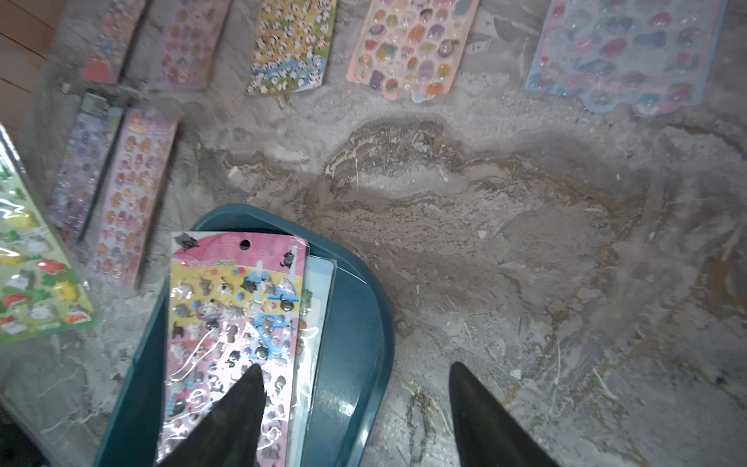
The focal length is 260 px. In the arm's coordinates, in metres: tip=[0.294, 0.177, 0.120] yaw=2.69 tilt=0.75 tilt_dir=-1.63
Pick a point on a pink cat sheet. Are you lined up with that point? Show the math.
Pink cat sheet: pixel (226, 323)
Going straight down, the gripper lands at: (408, 334)
Gap right in the image ~ -0.136 m
Gap up in the image ~ 0.005 m
Image right, in the arm's axes = (cos(yaw), sin(yaw)) = (cos(2.69), sin(2.69)) = (-0.900, 0.436)
Image up, in the arm's axes = (-sin(yaw), cos(yaw)) = (-0.436, -0.900)
Move = gap right * image right + gap up * image up = -0.136 * (-0.900, 0.436) + 0.005 * (-0.436, -0.900) = (0.120, -0.064) m
Target = tip + move = (0.294, 0.177) + (0.120, -0.064) = (0.414, 0.113) m
Distance to move = sqrt(0.120**2 + (-0.064)**2) = 0.136 m
Lined up (within 0.02 m)? 0.136 >= 0.02, so no
